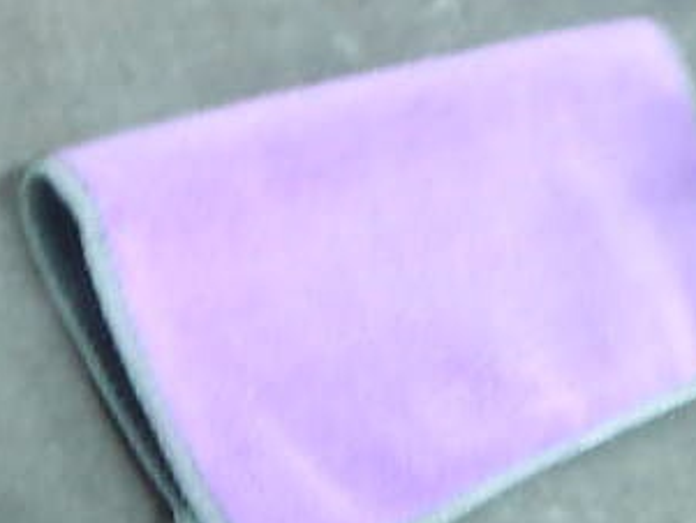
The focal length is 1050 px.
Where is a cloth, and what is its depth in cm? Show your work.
Position in the image: (408, 281)
Edges: (319, 84), (517, 482)
Size in the image = √((517 − 319)² + (482 − 84)²) = 445 px
True size ≈ 13.3 cm
Depth = focal length × true size / size in the image = 1050 × 13.3 / 445 = 31.4 cm
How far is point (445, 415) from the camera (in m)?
0.304
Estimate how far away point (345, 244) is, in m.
0.306
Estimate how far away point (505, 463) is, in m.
0.309
